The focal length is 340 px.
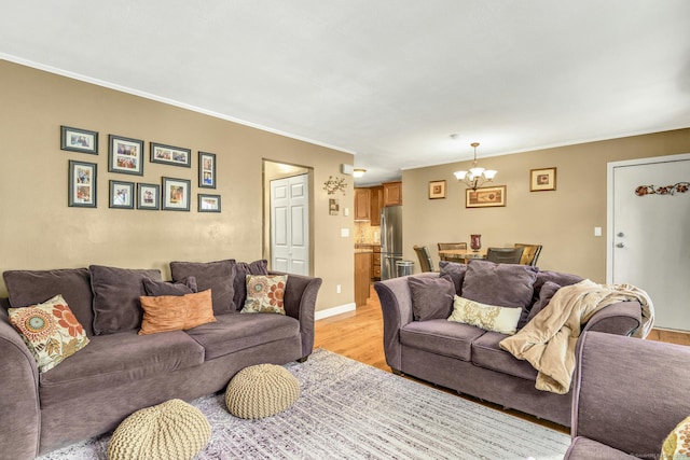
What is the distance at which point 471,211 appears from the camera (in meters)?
5.71

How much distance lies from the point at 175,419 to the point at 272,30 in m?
2.27

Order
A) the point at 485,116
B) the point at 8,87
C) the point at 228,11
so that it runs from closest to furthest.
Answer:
the point at 228,11 → the point at 8,87 → the point at 485,116

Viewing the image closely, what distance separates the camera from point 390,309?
275 centimetres

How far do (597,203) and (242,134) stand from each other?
4.66 m

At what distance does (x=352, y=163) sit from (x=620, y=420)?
457cm

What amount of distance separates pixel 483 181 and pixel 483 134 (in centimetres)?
144

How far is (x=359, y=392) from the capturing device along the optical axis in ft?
8.07

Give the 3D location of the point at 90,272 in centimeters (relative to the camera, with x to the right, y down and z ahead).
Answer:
(-189, 31, 251)

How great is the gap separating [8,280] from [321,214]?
3238mm

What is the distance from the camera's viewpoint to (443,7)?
1859mm

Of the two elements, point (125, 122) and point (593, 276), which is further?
point (593, 276)

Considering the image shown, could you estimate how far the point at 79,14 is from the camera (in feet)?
6.33

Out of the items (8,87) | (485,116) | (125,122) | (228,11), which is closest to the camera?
(228,11)

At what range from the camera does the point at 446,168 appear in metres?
5.99

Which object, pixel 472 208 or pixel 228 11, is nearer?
pixel 228 11

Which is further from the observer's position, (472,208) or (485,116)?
(472,208)

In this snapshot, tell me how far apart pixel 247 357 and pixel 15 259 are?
71.2 inches

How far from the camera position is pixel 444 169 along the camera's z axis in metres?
6.02

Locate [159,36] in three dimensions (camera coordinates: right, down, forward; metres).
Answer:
(-1.17, -1.23, 2.14)

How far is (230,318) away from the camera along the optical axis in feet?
9.27

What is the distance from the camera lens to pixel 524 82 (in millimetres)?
2807

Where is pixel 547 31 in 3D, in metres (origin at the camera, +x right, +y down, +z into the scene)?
(1.25, -1.23, 2.09)
